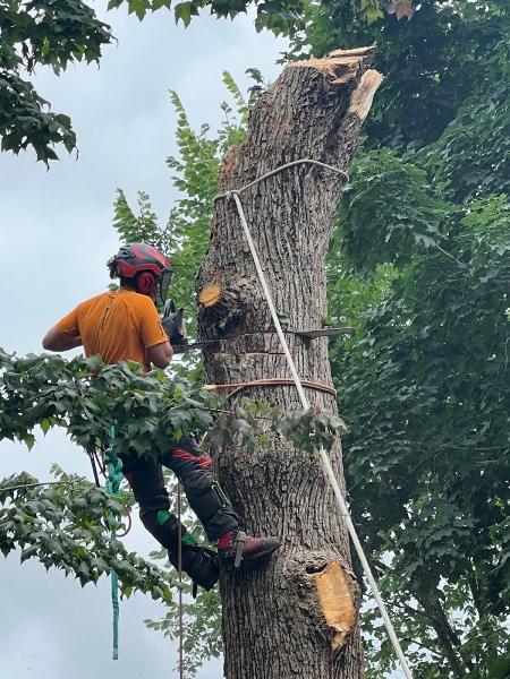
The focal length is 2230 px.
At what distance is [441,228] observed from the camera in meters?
19.4

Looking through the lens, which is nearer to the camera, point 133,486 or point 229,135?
point 133,486

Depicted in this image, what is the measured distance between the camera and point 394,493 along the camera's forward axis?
19484mm

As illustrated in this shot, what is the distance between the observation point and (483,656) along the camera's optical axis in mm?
18312

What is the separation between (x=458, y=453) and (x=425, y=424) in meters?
0.53

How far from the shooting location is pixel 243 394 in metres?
9.34

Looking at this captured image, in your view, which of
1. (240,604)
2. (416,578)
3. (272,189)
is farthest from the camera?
(416,578)

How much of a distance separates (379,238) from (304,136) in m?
8.89

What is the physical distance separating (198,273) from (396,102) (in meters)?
12.4

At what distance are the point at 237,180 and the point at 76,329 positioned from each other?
1102 millimetres

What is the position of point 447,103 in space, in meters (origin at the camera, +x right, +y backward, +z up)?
(1.93, -22.39, 2.38)

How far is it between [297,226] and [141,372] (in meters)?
1.76

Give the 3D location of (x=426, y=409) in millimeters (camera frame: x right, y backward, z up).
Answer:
(1445, -18734, -587)

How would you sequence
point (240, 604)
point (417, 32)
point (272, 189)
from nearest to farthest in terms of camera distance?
1. point (240, 604)
2. point (272, 189)
3. point (417, 32)

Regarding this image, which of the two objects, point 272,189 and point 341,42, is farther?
point 341,42

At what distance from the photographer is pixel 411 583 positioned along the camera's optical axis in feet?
59.1

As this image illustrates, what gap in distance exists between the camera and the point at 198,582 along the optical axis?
9.03 metres

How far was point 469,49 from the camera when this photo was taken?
22156 mm

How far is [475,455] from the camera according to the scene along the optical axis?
18.4 metres

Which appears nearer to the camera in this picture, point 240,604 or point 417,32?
point 240,604

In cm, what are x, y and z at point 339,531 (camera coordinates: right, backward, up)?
(34, -886, -76)

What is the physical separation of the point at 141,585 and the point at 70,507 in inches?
19.4

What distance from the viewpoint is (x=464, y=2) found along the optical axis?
866 inches
